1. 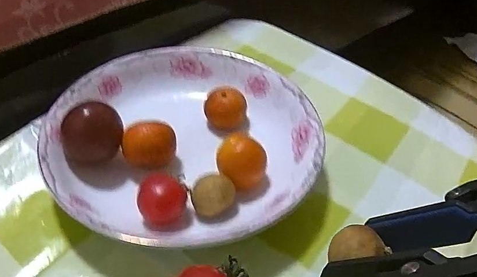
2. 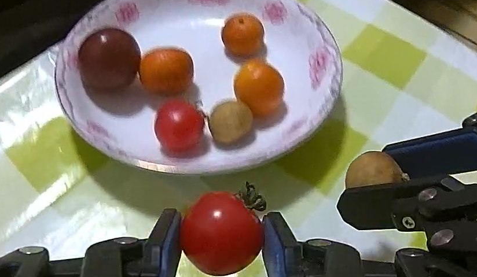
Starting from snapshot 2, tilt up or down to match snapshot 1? Up.
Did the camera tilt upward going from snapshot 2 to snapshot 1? Yes.
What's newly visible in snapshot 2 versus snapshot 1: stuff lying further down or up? Down.
